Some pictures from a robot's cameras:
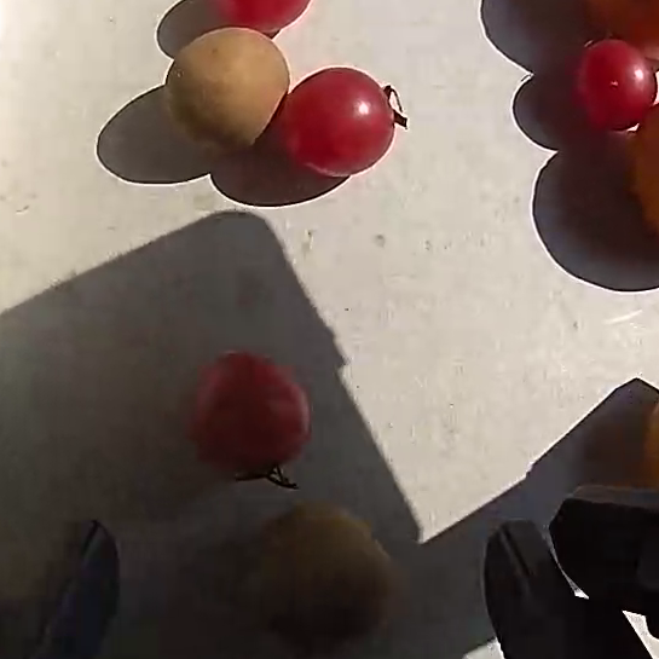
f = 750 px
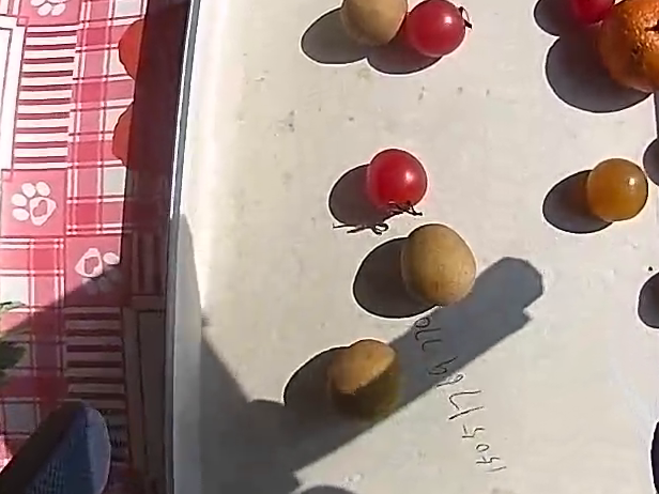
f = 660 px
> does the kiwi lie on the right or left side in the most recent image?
right
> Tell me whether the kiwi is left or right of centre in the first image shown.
left
